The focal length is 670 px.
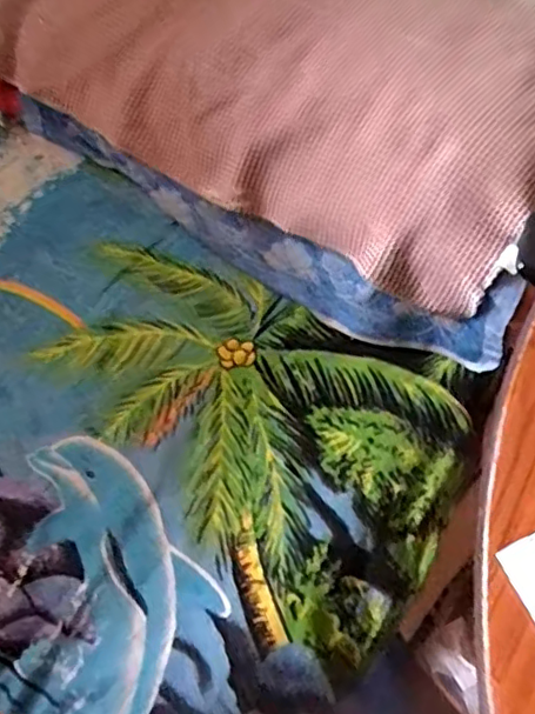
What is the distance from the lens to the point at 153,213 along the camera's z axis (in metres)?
0.753

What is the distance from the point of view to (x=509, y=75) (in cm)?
62.0

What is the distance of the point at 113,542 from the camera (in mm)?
612

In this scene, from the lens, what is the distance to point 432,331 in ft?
2.159

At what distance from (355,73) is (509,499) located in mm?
477

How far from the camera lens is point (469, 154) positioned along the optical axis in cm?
61.8

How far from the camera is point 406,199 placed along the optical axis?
61.4 cm

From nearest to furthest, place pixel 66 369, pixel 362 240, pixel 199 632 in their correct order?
pixel 199 632 → pixel 362 240 → pixel 66 369

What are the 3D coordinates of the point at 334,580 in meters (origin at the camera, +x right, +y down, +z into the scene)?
(0.059, 0.196, 0.593)

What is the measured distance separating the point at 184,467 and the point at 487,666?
38.5 centimetres

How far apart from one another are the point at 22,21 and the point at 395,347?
524 millimetres

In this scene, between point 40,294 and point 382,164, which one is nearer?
point 382,164

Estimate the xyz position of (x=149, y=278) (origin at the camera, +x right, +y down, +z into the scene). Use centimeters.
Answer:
(-13.1, -8.8, 74.7)

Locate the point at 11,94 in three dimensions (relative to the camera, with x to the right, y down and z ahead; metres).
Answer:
(-0.288, -0.295, 0.751)

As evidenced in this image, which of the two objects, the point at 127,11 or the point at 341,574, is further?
the point at 127,11

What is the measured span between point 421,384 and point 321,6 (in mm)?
407

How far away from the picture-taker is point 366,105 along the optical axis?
0.642 meters

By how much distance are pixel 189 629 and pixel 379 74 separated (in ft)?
1.790

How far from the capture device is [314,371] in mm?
687

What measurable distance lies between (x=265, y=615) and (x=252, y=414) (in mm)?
187

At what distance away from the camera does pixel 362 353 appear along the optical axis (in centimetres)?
69.5

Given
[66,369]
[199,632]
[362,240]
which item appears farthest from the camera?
[66,369]
